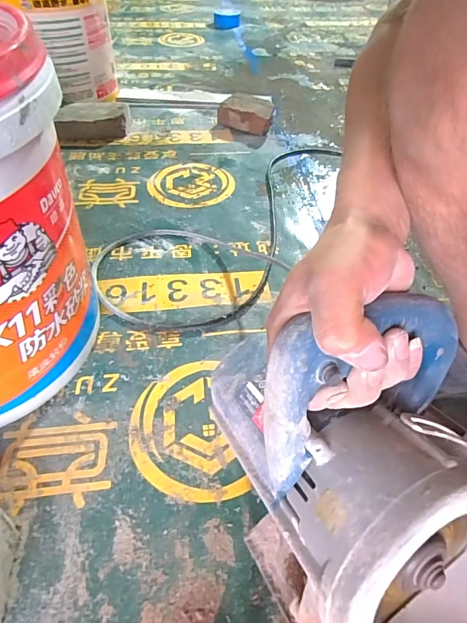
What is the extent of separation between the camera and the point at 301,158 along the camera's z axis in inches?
33.65

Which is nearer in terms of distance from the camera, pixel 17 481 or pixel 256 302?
pixel 17 481

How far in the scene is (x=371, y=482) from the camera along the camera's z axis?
226mm

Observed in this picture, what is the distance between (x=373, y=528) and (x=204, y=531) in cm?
22.8

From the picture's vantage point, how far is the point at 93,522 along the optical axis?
400 millimetres

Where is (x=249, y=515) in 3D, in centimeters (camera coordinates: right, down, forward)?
(1.5, 19.2, 40.7)

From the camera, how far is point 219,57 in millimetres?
1274

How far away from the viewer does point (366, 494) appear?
223mm

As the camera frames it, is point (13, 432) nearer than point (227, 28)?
Yes

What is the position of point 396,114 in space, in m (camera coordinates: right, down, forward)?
(0.085, -0.103, 0.200)

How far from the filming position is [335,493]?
0.760ft

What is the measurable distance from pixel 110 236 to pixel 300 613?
22.13 inches

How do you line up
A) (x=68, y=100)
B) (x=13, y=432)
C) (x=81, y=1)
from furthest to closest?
(x=68, y=100) → (x=81, y=1) → (x=13, y=432)

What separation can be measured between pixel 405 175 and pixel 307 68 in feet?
4.123

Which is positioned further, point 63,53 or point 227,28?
point 227,28

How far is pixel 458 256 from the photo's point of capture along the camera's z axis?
0.944 ft

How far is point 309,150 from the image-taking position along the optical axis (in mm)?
879

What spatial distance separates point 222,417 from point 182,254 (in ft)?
1.170

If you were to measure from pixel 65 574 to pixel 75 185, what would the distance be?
2.053ft

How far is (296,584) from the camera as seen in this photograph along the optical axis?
0.963 feet

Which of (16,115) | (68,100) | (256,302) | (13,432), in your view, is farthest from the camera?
(68,100)

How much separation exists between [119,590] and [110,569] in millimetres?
18

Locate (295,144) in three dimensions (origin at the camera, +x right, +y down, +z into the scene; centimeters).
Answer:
(14.4, -38.9, 89.9)
